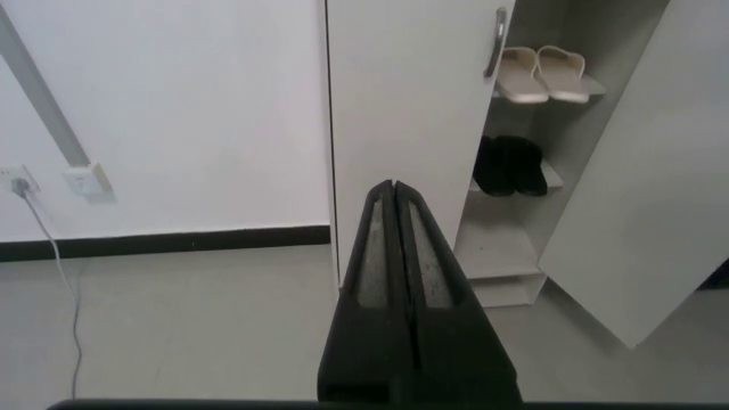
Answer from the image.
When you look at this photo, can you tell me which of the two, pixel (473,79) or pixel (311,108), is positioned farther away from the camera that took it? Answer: pixel (311,108)
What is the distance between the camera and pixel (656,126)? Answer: 50.1 cm
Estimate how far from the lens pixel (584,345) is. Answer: 79.8 cm
